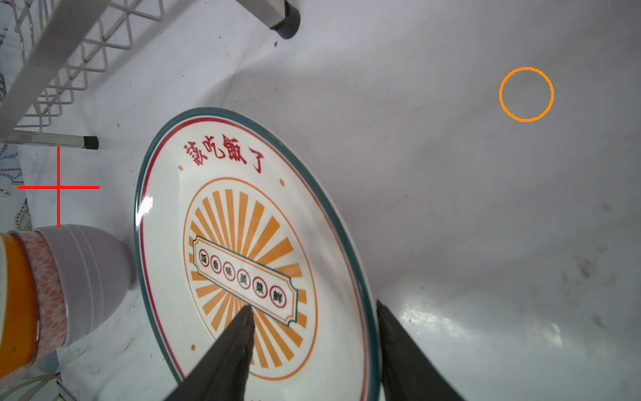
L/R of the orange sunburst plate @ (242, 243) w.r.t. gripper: left
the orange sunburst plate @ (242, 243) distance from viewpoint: 0.15 meters
